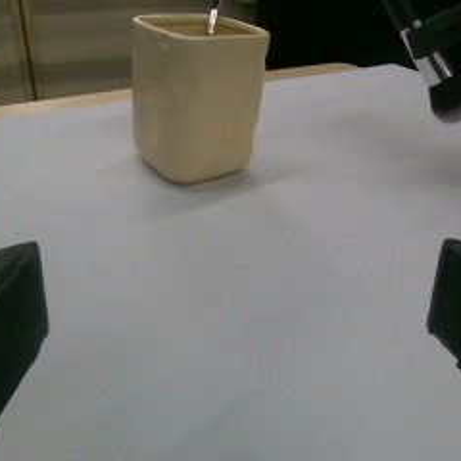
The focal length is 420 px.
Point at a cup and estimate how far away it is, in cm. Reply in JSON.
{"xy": [202, 93], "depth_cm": 27.9}
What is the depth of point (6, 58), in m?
1.339
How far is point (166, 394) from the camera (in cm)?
18.1
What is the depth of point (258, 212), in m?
0.303
